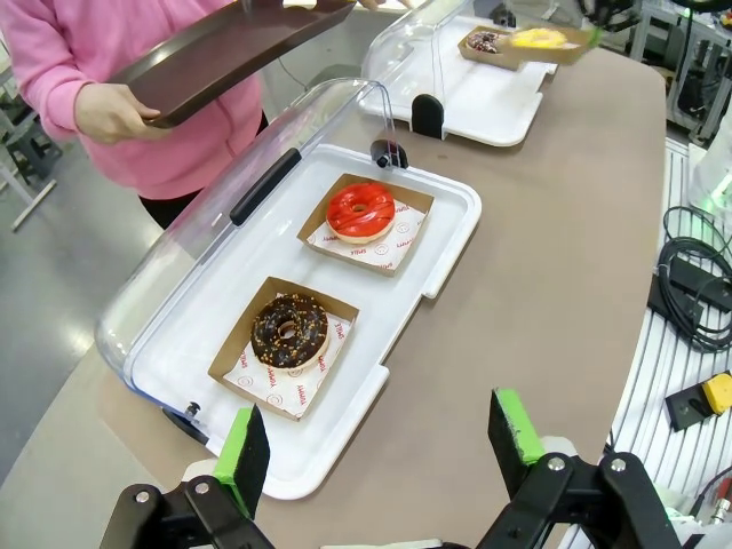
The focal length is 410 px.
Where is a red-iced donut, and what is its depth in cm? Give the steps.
Location: (361, 211)
Endpoints: (330, 228), (391, 197)
Span in pixels = sqrt((391 - 330)^2 + (228 - 197)^2) = 68 px
Physical span: about 9.1 cm
Depth = focal length * physical span / span in pixels = 410 * 9.1 / 68 = 54.9 cm
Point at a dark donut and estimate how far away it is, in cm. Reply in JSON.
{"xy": [295, 313], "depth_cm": 46.9}
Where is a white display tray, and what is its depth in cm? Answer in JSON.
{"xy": [172, 357], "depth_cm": 49.6}
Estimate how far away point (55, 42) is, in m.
0.40
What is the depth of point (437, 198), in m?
0.56
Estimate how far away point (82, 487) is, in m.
1.23
